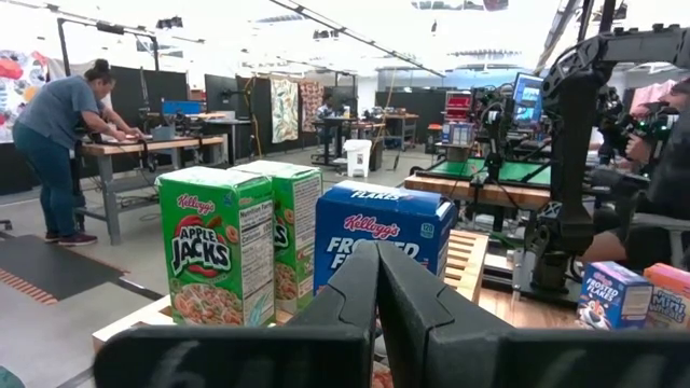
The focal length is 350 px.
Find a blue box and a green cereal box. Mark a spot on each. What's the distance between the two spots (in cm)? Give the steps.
Blue box: at (364, 211), depth ≈ 19.7 cm
Green cereal box: at (217, 201), depth ≈ 23.7 cm
Gap in the image plane ≈ 9.8 cm
Depth gap = 23.7 - 19.7 = 4.0 cm
Distance = √(gap in the image plane² + depth gap²) = √(9.8² + 4.0²) = 10.6 cm
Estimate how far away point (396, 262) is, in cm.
8.7
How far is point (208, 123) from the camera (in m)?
4.280
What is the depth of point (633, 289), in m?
0.478
